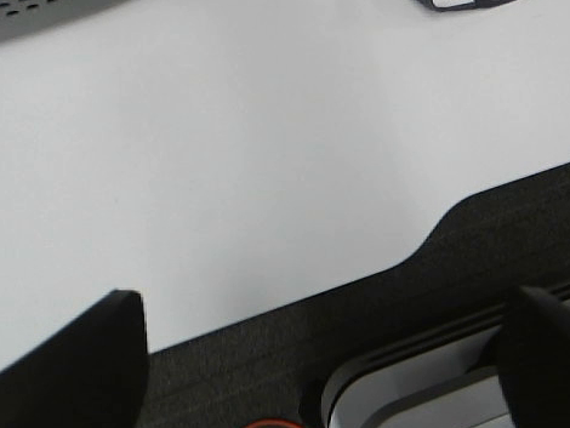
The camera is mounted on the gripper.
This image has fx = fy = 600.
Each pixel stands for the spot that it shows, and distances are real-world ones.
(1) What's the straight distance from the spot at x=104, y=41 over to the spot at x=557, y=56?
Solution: 27.1 centimetres.
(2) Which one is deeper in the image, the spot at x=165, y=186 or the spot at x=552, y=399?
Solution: The spot at x=165, y=186.
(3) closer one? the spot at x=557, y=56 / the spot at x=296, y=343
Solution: The spot at x=557, y=56.
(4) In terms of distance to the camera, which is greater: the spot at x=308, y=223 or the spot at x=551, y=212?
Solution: The spot at x=551, y=212.
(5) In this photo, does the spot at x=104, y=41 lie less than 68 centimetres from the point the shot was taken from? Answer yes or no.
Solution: Yes.
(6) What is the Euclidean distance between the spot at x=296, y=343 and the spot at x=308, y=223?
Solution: 71.0 centimetres.
